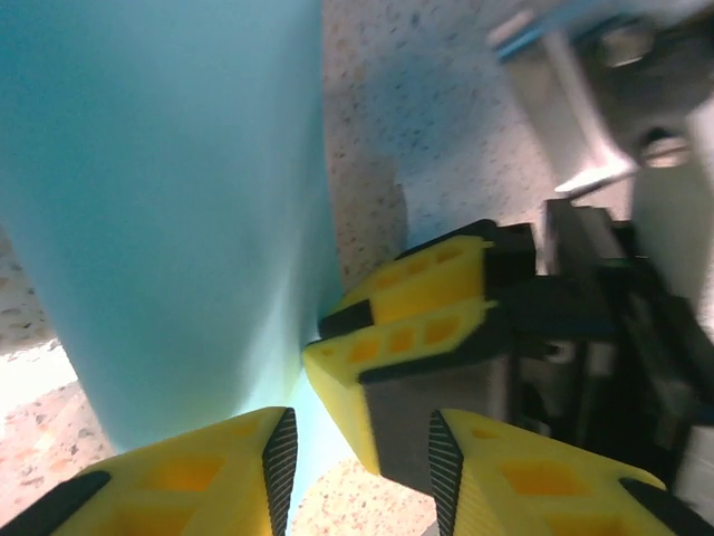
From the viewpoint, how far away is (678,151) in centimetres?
7.6

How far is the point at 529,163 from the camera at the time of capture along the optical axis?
20.9 centimetres

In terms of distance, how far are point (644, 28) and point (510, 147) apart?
0.128m

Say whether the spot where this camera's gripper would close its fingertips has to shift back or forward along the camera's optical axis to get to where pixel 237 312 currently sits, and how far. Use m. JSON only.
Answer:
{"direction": "forward", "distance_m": 0.036}

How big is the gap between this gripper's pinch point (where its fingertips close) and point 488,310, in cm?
4.1

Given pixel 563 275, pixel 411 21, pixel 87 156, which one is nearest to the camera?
pixel 87 156

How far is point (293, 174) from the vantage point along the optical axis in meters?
0.126

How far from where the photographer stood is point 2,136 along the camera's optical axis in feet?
0.268

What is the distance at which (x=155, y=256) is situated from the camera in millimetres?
108

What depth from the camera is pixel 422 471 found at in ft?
0.384

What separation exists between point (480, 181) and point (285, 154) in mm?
98

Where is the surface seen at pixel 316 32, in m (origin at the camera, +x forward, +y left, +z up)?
(0.115, 0.011, 0.063)

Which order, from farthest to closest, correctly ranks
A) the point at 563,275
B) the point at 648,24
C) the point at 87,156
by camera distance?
the point at 563,275
the point at 87,156
the point at 648,24

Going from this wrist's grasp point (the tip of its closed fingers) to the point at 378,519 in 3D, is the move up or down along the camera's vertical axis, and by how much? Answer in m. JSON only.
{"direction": "down", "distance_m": 0.103}

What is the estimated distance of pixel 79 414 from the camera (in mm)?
109

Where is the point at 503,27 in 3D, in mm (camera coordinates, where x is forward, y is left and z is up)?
(83, -28, 47)

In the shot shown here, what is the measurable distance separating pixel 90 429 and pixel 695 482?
0.442ft

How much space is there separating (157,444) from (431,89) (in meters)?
0.134

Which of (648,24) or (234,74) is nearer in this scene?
(648,24)

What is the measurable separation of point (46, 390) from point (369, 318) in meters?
0.091

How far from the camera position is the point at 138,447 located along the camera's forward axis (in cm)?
12.4

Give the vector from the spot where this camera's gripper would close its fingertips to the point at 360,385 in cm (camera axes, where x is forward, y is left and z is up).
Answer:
(1.5, 0.0, 0.5)

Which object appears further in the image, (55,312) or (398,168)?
(398,168)

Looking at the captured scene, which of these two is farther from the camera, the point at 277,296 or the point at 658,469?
the point at 277,296

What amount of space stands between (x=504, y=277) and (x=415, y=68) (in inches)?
2.90

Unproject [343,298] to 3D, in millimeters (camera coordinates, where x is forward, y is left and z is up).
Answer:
(156, 5, -11)

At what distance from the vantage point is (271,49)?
109 mm
